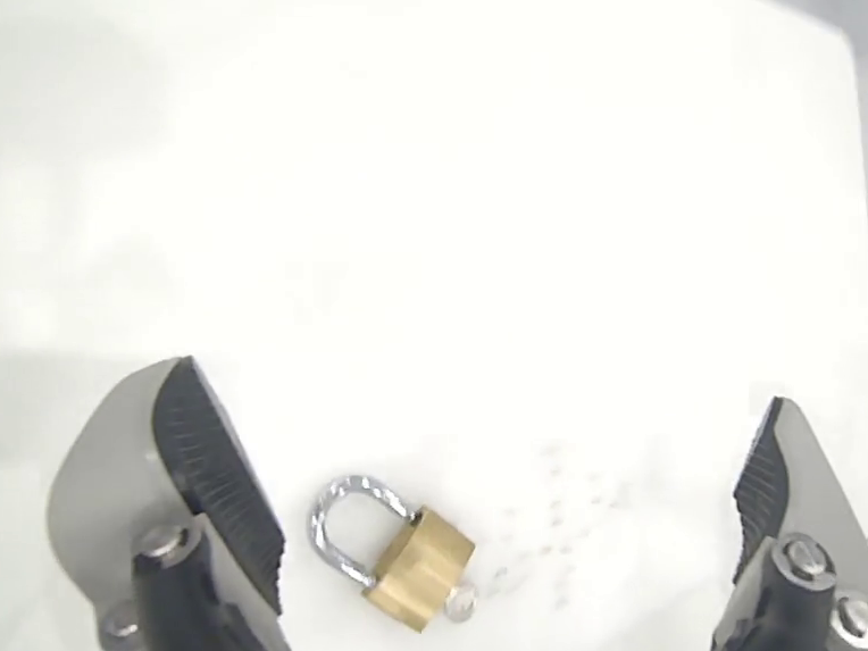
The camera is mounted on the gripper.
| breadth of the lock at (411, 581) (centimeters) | 4 |
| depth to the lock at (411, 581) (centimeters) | 23 |
